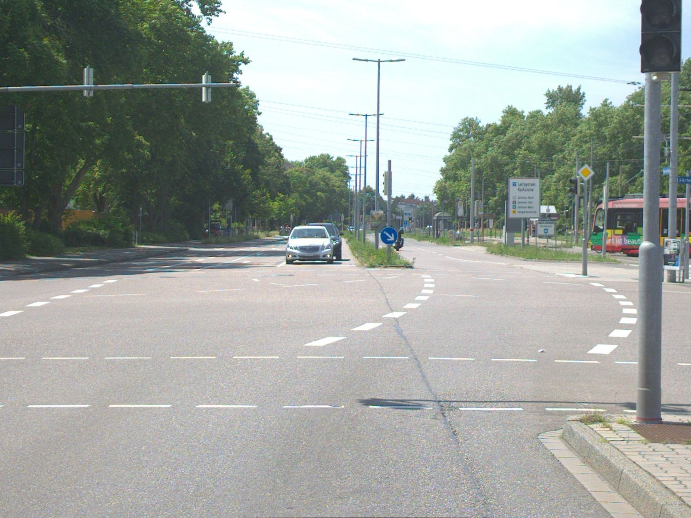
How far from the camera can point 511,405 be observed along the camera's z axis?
40.5 feet

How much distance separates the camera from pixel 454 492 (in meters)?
8.28

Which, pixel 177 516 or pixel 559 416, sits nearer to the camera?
pixel 177 516

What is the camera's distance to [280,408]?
12111 millimetres

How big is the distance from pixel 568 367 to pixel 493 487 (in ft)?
23.9

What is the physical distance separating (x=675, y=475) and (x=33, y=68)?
39.6m

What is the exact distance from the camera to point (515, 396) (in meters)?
12.9

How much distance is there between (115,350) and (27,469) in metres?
8.31

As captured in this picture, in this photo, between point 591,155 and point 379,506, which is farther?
point 591,155

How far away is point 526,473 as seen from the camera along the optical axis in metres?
8.94

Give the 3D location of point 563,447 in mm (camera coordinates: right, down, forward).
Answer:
(1489, 1281, 10084)

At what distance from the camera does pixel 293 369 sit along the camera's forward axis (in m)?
15.1

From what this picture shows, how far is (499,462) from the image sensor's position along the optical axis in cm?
940

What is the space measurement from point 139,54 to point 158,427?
1712 inches

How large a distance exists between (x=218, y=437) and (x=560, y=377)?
532cm

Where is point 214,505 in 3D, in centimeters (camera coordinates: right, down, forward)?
(-71, 132, 798)

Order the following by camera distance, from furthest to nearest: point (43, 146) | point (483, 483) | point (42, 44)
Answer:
point (43, 146) → point (42, 44) → point (483, 483)

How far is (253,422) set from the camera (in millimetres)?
11111

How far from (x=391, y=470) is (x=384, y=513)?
52.5 inches

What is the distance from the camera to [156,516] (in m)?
7.67

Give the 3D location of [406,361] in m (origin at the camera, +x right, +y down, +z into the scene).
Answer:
(0.66, 1.10, 16.04)

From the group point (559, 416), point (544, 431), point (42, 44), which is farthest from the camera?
point (42, 44)
